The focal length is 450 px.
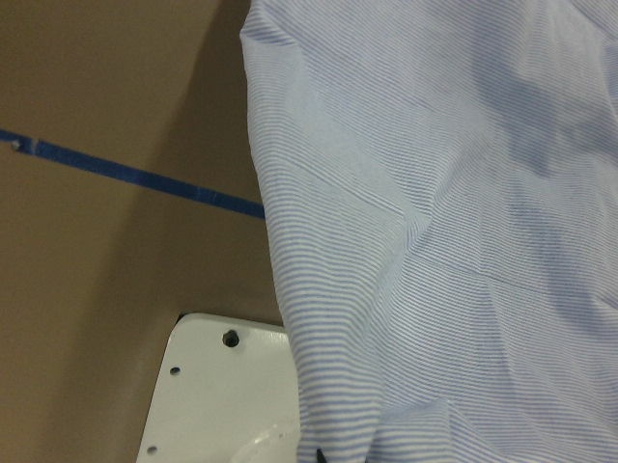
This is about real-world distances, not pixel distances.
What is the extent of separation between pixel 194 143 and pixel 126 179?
4.7 centimetres

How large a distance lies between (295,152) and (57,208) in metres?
0.160

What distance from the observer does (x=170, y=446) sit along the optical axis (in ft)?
0.999

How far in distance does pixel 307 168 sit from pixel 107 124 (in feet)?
0.475

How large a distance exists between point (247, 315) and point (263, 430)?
0.086 m

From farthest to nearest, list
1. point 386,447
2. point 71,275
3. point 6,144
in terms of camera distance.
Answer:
point 71,275, point 6,144, point 386,447

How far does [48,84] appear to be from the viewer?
0.258 metres

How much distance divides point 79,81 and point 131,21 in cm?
4.7

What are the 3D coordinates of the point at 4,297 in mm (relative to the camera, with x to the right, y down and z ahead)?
(-181, 38, 265)

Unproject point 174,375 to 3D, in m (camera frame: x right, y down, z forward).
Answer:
(-0.090, 0.094, 0.299)

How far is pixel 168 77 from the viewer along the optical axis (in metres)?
0.275

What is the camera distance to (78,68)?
26.2 centimetres

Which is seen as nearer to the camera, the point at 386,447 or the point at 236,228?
the point at 386,447

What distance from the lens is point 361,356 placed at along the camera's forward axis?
0.151 metres

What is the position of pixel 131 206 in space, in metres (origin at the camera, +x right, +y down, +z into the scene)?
(-0.110, -0.017, 0.277)

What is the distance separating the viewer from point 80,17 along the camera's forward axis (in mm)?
258

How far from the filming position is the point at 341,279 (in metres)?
0.170

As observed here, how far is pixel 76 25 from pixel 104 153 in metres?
0.074

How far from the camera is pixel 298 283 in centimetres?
15.7

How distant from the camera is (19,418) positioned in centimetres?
27.9

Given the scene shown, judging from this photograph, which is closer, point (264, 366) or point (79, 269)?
point (79, 269)

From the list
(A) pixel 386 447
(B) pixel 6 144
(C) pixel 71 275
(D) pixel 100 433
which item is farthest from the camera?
(D) pixel 100 433
